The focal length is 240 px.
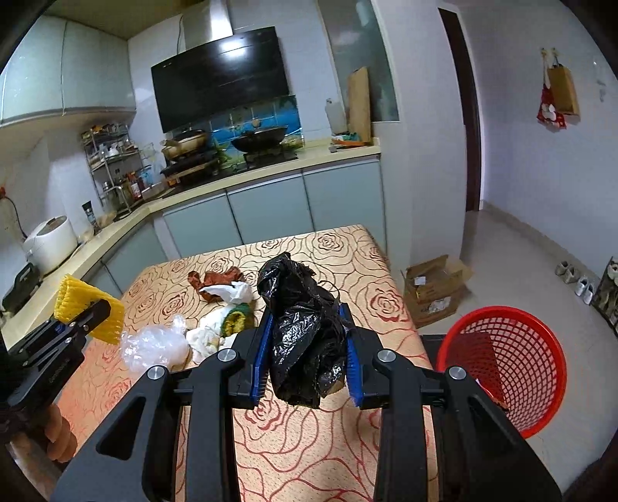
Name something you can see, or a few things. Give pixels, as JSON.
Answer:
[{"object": "red basket", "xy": [510, 363]}]

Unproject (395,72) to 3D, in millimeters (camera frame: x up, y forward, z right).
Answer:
(647, 623, 316)

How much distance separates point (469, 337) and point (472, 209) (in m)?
2.219

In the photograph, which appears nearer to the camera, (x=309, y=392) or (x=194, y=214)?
(x=309, y=392)

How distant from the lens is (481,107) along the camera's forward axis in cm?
139.9

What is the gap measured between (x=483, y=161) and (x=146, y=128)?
2.831 m

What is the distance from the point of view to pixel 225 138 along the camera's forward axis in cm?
137.5

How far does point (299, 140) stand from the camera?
4.703 feet

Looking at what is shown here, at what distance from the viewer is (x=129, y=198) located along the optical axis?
1044 millimetres

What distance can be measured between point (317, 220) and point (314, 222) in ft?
0.053

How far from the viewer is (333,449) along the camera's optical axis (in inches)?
6.67

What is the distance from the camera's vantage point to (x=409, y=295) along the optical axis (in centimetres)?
103.5

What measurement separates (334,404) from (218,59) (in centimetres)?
165.3

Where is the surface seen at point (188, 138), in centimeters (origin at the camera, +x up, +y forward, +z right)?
(60.3, 103.1, -62.0)

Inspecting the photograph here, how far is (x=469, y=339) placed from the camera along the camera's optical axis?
0.280 metres

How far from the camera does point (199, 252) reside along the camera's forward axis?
44.94 inches

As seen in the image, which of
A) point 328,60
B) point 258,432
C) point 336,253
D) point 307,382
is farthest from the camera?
point 328,60

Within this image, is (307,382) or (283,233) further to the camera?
(283,233)
